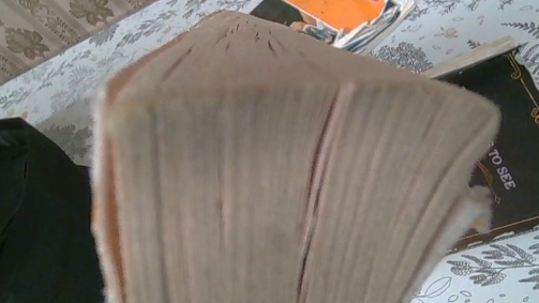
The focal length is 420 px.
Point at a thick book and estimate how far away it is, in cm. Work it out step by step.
Location: (277, 225)
Edges: (93, 213), (479, 213)
Apparent size = 479 - 93 = 386 px
Actual size ≈ 5.1 cm
Distance = focal length × actual size / apparent size = 420 × 5.1 / 386 = 5.5 cm
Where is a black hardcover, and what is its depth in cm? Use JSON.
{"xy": [528, 161], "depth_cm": 28.1}
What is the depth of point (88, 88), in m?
0.587
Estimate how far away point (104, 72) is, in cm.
58.7
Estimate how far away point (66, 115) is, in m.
0.580
